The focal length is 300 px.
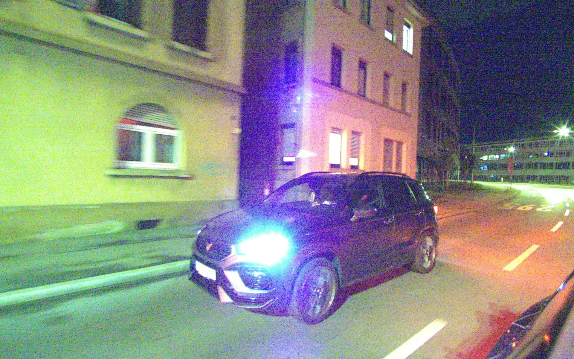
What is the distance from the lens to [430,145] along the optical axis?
1233 inches

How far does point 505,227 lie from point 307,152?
665 centimetres

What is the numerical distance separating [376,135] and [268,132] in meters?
5.17

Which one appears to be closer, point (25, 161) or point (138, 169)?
point (25, 161)

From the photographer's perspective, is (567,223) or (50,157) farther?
(567,223)

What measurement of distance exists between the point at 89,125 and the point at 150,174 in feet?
5.13

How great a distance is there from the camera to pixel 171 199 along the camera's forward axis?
24.6 feet

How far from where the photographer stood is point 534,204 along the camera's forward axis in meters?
17.0

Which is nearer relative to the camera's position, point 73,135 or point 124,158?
point 73,135

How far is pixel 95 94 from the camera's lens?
20.8ft

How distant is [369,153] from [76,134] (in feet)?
36.2

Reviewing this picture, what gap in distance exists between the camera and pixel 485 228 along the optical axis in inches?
352

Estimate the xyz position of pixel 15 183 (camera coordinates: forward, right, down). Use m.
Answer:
(5.51, -4.98, 0.13)

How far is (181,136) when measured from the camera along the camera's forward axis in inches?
308

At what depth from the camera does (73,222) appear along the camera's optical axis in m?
6.07

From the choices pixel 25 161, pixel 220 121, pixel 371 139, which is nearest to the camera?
pixel 25 161

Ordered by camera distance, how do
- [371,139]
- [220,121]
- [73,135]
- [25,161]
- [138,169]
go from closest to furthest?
[25,161] → [73,135] → [138,169] → [220,121] → [371,139]

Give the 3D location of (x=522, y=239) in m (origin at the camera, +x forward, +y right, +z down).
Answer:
(7.43, 5.98, 1.53)

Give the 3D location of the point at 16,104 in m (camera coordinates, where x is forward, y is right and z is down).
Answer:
(5.49, -4.93, -1.27)

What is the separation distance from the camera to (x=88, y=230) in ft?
20.6

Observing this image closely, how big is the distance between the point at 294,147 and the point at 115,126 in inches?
252

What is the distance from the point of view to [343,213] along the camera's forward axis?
478 cm

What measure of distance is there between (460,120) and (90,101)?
5598 centimetres
